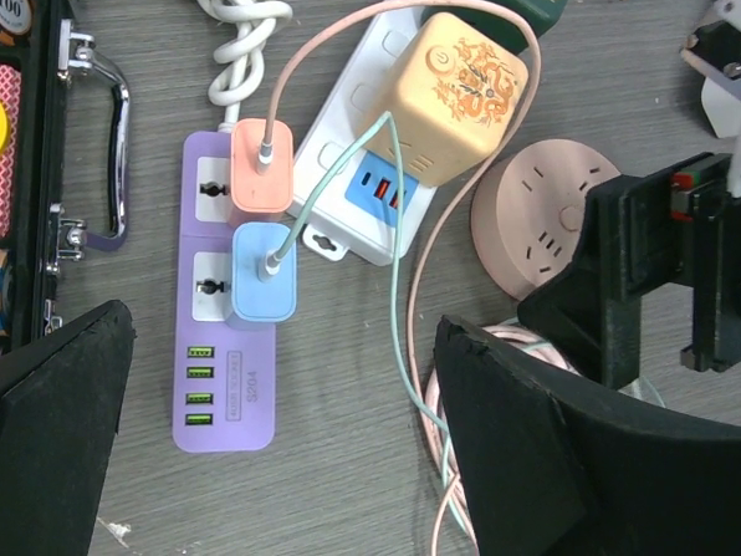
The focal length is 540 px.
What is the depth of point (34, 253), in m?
0.243
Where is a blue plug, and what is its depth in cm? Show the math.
Position in the image: (261, 291)
Edge pixels: (260, 326), (268, 222)
Apparent size = sqrt((268 - 260)^2 + (326 - 222)^2) = 104 px
True size: about 4.4 cm
Depth = focal length * true size / apparent size = 540 * 4.4 / 104 = 22.8 cm
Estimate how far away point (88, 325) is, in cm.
12.2
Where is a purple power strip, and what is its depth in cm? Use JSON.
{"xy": [224, 356], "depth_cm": 25.9}
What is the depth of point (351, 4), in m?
0.344
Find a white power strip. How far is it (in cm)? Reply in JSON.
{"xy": [341, 229], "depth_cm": 28.7}
